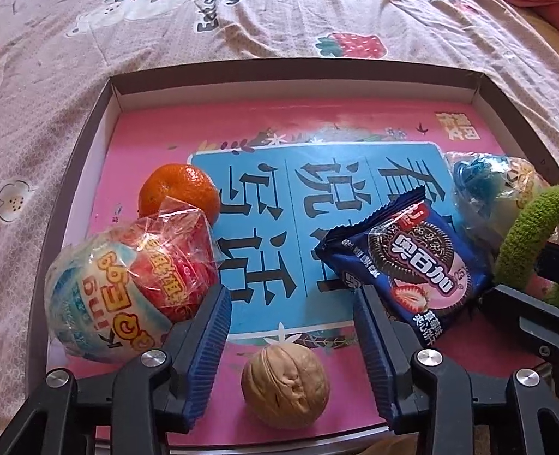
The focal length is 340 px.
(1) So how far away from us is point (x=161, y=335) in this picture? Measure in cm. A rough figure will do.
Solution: 11 centimetres.
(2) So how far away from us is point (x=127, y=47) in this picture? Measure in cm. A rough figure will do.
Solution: 26 centimetres.
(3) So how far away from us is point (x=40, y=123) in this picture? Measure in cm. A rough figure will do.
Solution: 21 centimetres.
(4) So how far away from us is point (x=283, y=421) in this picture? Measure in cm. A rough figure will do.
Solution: 11 centimetres.
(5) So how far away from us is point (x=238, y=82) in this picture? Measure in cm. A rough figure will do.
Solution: 22 centimetres.
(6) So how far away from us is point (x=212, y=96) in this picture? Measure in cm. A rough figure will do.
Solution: 22 centimetres.
